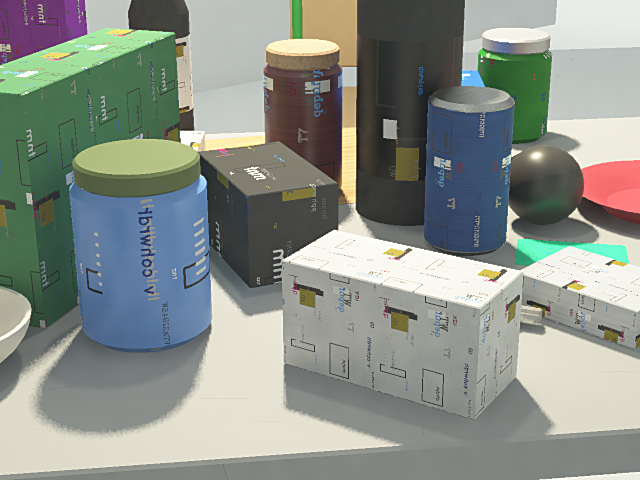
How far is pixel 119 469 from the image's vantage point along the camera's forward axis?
605 mm

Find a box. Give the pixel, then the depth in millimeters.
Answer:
(587, 294), 745 millimeters

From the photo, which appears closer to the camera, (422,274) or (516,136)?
(422,274)

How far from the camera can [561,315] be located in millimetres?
763

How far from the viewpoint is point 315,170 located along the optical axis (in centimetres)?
85.0

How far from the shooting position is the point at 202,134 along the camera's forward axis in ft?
3.611

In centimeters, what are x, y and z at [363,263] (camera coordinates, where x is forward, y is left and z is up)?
(68.2, -2.6, -1.4)

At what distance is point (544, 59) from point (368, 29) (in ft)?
0.991

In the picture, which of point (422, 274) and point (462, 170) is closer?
point (422, 274)

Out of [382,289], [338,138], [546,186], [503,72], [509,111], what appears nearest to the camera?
[382,289]

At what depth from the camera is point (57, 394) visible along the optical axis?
679 millimetres

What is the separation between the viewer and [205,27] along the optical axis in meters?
4.845

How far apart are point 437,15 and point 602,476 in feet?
4.817

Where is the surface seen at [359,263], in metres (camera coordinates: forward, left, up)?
(0.682, -0.024, -0.014)

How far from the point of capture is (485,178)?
854 mm

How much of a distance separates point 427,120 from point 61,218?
31.3 centimetres

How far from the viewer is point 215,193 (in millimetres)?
867

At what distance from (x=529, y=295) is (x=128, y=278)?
0.907 ft
